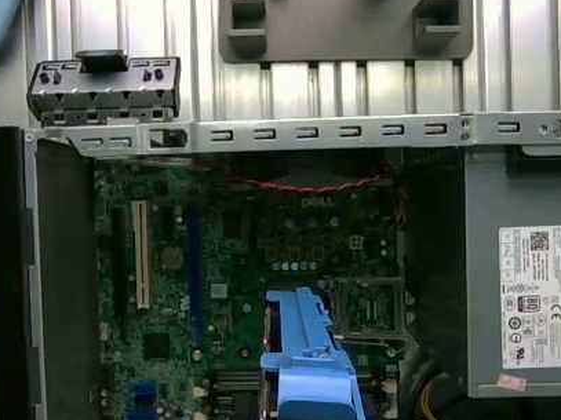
Depth order question: does the spot at pixel <365, 298> come after the spot at pixel <313, 412> going away from the camera?
=> Yes
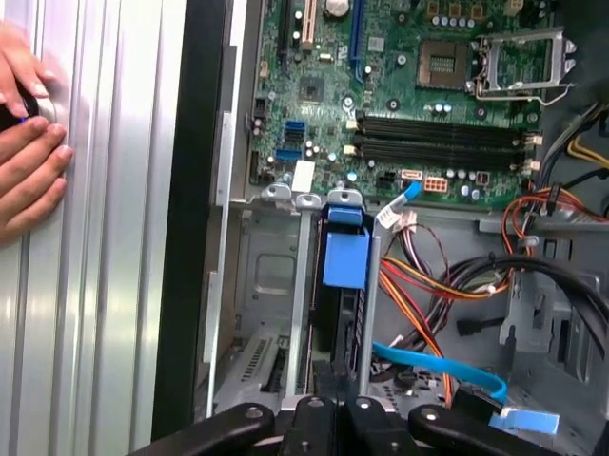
Depth order question: does the spot at pixel <215, 31> come after the spot at pixel <579, 120> going away from the camera?
=> No
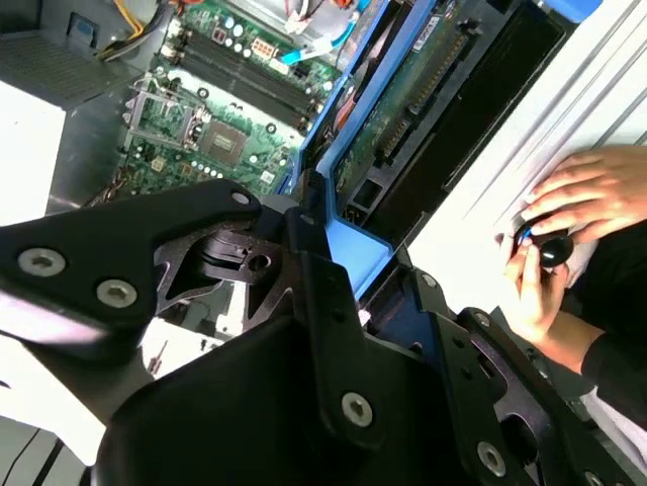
Depth order question: does the spot at pixel <49, 169> come after the spot at pixel <504, 140> going away from the camera?
=> No
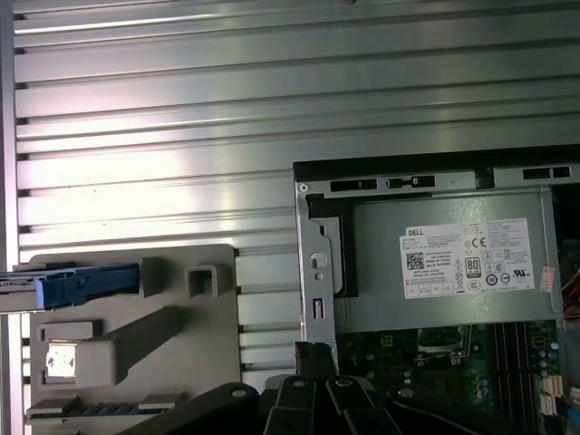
Depth order question: does the spot at pixel <41, 99> come after the spot at pixel <419, 304> going away from the camera?
=> Yes
